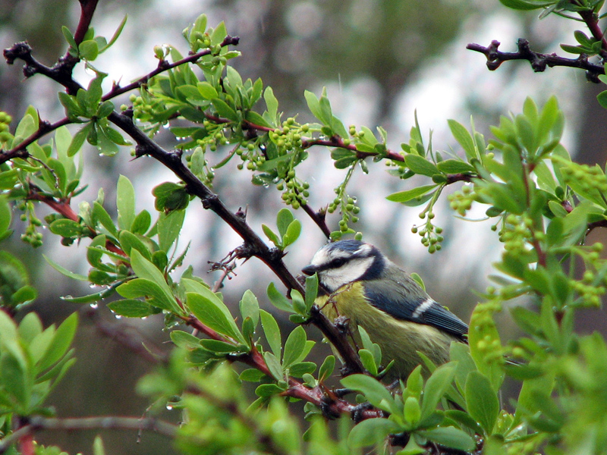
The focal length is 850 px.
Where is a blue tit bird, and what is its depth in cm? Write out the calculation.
Location: (384, 305)
Endpoints: (317, 252), (448, 357)
Size in the image = sqrt((448 - 317)^2 + (357 - 252)^2) = 168 px
Real size: about 7.4 cm
Depth = focal length * real size / size in the image = 850 * 7.4 / 168 = 37.4 cm
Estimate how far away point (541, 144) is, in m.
0.201
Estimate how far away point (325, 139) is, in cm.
26.2
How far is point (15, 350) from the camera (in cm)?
19.4
